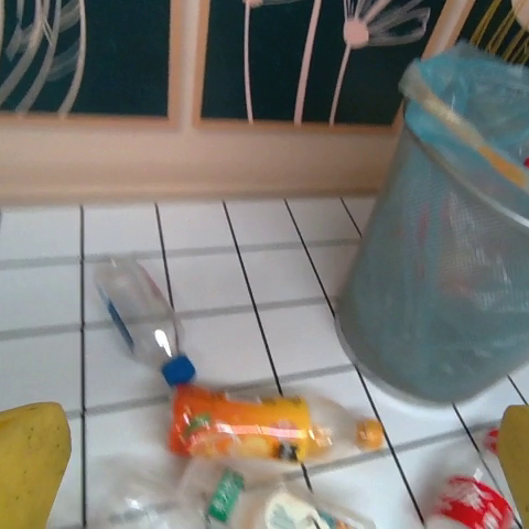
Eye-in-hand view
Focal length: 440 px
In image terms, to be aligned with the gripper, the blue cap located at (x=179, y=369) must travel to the right.
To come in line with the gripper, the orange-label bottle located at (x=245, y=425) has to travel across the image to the right.
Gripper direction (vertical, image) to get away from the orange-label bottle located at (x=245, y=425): up.
